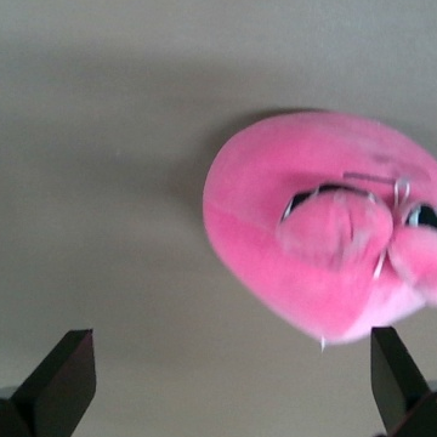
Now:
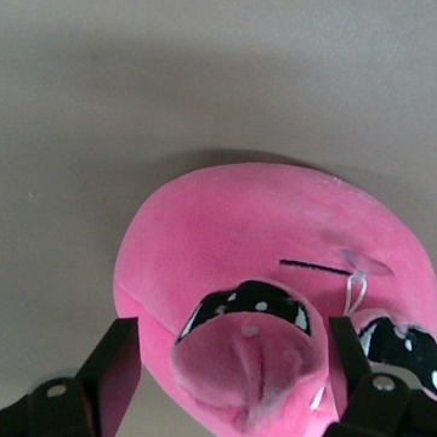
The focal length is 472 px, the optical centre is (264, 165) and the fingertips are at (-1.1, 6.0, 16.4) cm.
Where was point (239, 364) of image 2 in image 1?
[334, 222]
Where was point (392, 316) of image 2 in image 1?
[431, 205]
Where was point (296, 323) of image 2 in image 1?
[369, 199]
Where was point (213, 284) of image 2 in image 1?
[295, 190]
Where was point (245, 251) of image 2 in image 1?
[317, 169]
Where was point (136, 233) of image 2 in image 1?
[223, 163]
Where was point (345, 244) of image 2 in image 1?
[389, 163]
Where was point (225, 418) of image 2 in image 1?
[326, 260]
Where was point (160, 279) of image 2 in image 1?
[251, 193]
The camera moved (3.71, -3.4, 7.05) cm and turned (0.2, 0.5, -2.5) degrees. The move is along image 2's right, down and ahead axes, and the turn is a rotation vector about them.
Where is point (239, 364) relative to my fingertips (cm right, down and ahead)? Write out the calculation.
Match in image 1: (334, 222)
Lens distortion: small
Corrected for the turn = (334, 222) rotated by (-0.2, -0.5, 2.5) degrees = (327, 227)
Shift in y = 227 - 364 = -137 px
Pixels from centre = 227 - 165 = 62 px
Depth = (focal length · move down - pixels from centre · move ahead) / shift = (472 · (-3.4) - 62 · 7.05) / (-137) = (-1604.8 - 437.1) / (-137) = -2041.9 / (-137) = 14.9 cm
Right of the camera = (x - centre x) · depth / focal length = (239 - 264) · 14.9 / 472 = -0.8 cm
Down from the camera = (y - centre y) · depth / focal length = (364 - 165) · 14.9 / 472 = 6.3 cm
Offset = (right, down, depth) - fingertips = (-0.8, 6.3, 14.9) - (-1.1, 6.0, 16.4) = (0.3, 0.3, -1.5) cm
Between the fingers? yes
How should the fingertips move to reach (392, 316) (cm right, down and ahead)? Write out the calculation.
Match in image 1: (431, 205)
Lens distortion: small
Corrected for the turn = (431, 205) rotated by (-0.2, -0.5, 2.5) degrees = (425, 214)
Shift in y = 214 - 316 = -102 px
Pixels from centre = 214 - 165 = 49 px
Depth = (focal length · move down - pixels from centre · move ahead) / shift = (472 · (-3.4) - 49 · 7.05) / (-102) = (-1604.8 - 345.45) / (-102) = -1950.25 / (-102) = 19.1 cm
Right of the camera = (x - centre x) · depth / focal length = (392 - 264) · 19.1 / 472 = 5.2 cm
Down from the camera = (y - centre y) · depth / focal length = (316 - 165) · 19.1 / 472 = 6.1 cm
Offset = (right, down, depth) - fingertips = (5.2, 6.1, 19.1) - (-1.1, 6.0, 16.4) = (6.3, 0.1, 2.7) cm
Between the fingers? no
